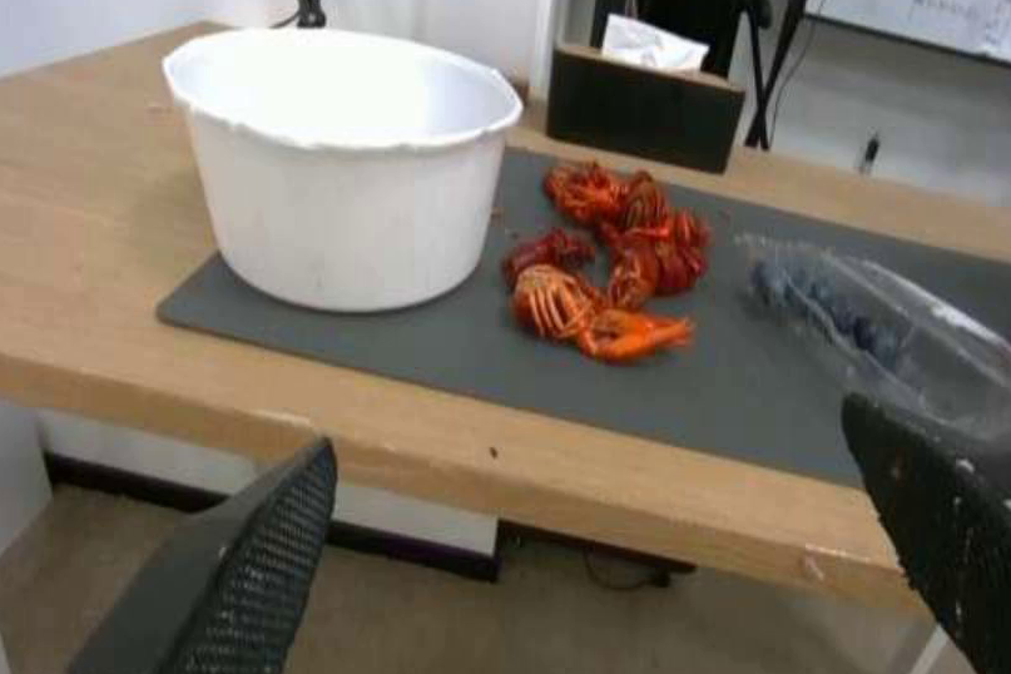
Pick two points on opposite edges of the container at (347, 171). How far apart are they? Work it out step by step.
True size ≈ 18.4 cm
Endpoints: (195, 152), (493, 190)
Size in the image = sqrt((493 - 195)^2 + (190 - 152)^2) = 300 px
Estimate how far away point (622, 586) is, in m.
1.326
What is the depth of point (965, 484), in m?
0.090
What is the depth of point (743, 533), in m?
0.319
